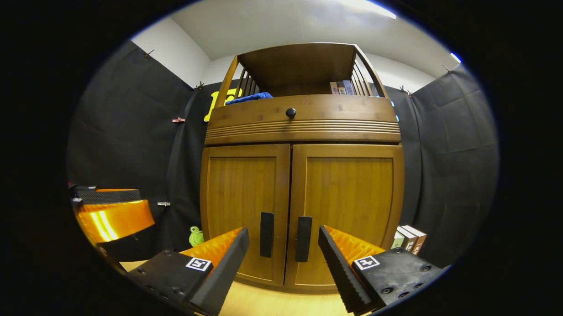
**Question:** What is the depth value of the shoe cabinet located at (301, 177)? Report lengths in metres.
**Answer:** 0.326 metres

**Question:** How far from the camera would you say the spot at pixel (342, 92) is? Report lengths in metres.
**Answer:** 0.575 metres

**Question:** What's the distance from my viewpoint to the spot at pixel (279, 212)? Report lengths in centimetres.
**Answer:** 32.8 centimetres

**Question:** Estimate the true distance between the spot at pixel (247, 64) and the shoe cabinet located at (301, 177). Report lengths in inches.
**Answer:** 29.5 inches

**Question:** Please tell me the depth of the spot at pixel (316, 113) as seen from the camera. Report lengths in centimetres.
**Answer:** 35.0 centimetres

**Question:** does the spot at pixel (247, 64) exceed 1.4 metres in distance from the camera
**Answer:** No

